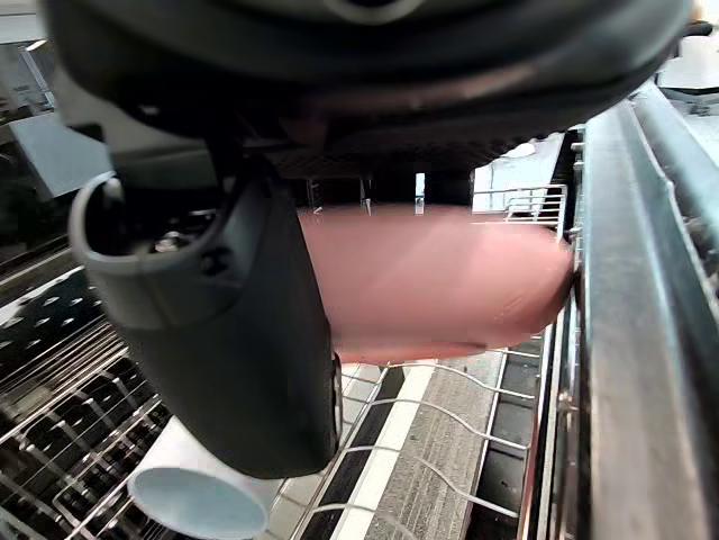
(1) Please estimate how far pixel (x=657, y=365) lies from the pink cup at (x=438, y=280). (in cm) Roughly is fine. Return JSON.
Solution: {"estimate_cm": 5}
(2) I'm wondering how far pixel (x=582, y=383) is from pixel (x=612, y=357). (in cm) Roughly is fine. Return JSON.
Solution: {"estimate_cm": 1}
(3) I want to know how far the pink cup at (x=438, y=280) is from the camera. (in cm) Roughly is fine. Return JSON.
Solution: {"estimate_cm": 8}
(4) the depth at pixel (x=417, y=290) in cm? Roughly is fine. Return JSON.
Solution: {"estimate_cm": 8}
